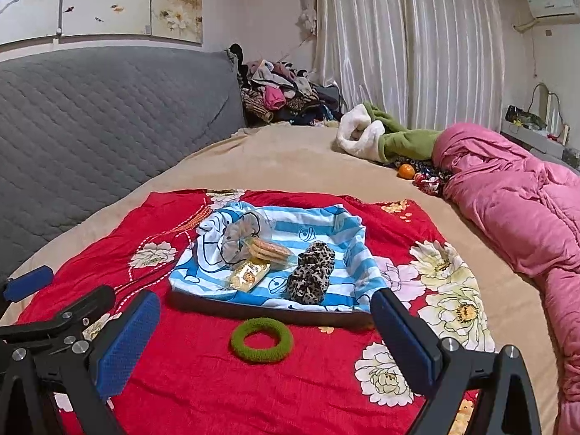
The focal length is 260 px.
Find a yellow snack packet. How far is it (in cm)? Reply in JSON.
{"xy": [249, 277], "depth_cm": 40.5}
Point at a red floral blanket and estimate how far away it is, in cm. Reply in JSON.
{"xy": [270, 396], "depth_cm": 24.2}
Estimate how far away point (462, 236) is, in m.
0.505
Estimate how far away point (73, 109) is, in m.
0.595
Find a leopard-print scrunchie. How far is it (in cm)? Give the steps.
Pixel: (311, 274)
Edge pixels: (296, 267), (329, 280)
Size in pixels = √((329 − 296)² + (280 − 267)²) = 35 px
Actual size ≈ 5.3 cm
Depth = focal length × actual size ÷ size in pixels = 260 × 5.3 ÷ 35 = 39.4 cm
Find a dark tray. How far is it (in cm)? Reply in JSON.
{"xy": [261, 311], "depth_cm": 34.6}
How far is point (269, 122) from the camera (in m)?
1.846
